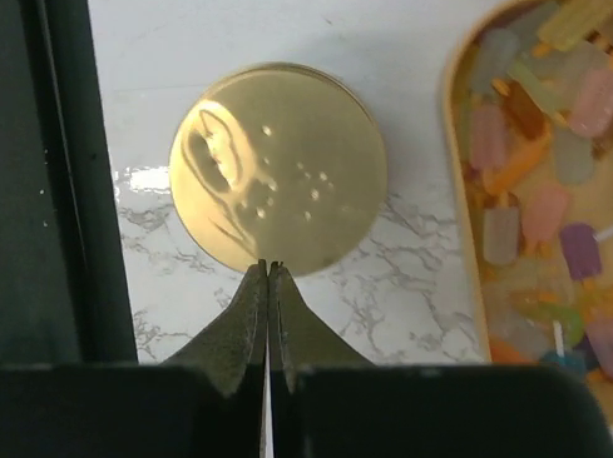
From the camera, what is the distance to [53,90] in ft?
0.877

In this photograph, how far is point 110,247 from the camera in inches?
11.39

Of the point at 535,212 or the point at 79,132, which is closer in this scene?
the point at 535,212

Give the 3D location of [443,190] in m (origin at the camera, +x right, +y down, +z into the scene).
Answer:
(0.068, -0.019, 0.249)

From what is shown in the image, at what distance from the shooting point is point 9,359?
0.318 m

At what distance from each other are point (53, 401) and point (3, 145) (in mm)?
296

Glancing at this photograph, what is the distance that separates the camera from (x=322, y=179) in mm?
184

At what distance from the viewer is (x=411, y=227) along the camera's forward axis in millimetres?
257

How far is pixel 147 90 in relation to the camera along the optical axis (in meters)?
0.255

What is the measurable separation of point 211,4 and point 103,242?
15.1 centimetres

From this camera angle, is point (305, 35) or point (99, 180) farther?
point (99, 180)

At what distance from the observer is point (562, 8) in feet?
0.639

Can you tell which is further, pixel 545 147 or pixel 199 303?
pixel 199 303

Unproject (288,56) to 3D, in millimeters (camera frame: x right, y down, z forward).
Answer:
(-9, -85, 240)

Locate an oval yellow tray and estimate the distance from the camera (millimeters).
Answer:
(456, 99), 215 millimeters

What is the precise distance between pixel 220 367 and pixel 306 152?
0.116 meters

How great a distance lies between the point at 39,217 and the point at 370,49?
214 mm

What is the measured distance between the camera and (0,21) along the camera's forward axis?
0.253 metres

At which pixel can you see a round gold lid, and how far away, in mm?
[278,168], 183 mm
